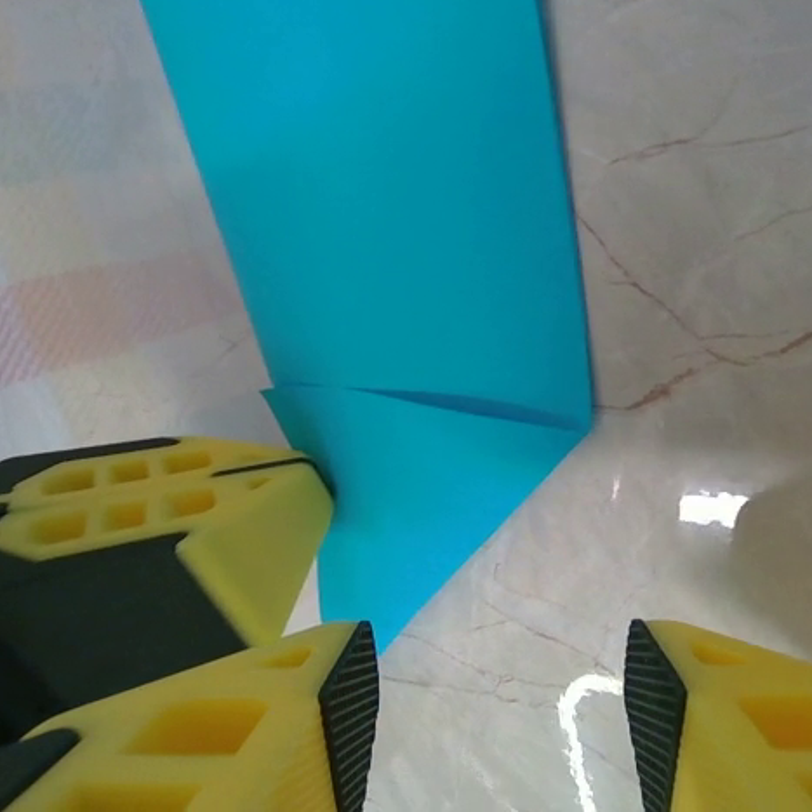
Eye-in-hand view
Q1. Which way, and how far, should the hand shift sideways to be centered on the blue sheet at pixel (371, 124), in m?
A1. left by 0.02

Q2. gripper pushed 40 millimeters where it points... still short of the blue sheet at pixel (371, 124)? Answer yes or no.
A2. yes

